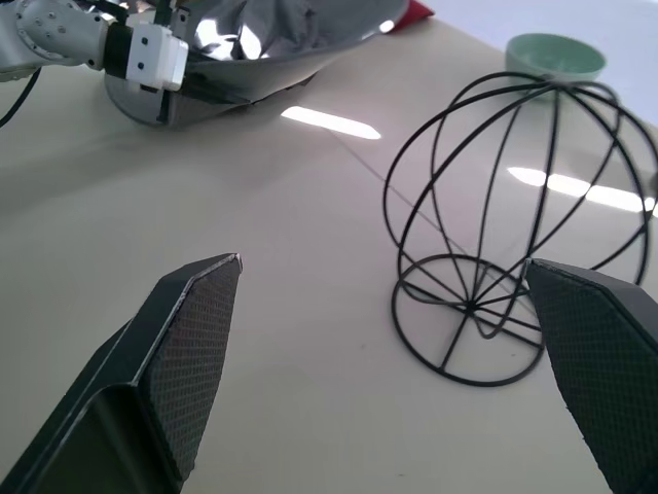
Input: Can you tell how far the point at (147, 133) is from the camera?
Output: I'd estimate 453 millimetres.
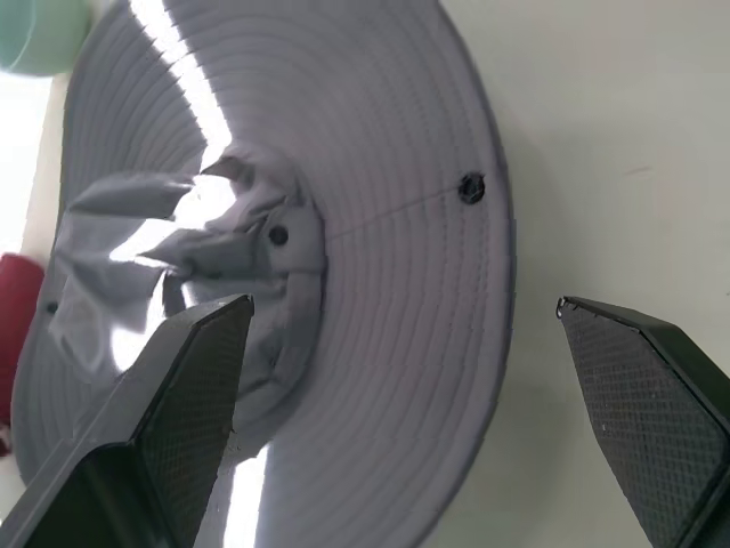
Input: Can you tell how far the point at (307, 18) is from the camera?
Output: I'd estimate 171 millimetres.
